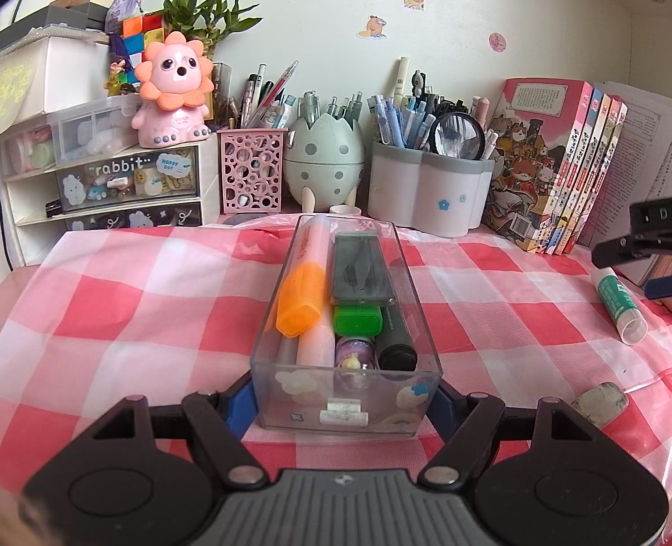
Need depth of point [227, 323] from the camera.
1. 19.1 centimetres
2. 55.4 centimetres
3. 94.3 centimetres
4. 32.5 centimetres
1
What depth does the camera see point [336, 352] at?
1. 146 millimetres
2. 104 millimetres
1
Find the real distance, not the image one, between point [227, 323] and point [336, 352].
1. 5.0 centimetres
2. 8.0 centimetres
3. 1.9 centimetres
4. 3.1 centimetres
2
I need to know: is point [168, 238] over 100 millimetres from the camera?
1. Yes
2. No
1
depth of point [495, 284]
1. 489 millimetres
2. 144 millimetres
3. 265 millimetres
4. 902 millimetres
3
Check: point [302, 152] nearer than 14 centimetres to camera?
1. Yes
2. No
2
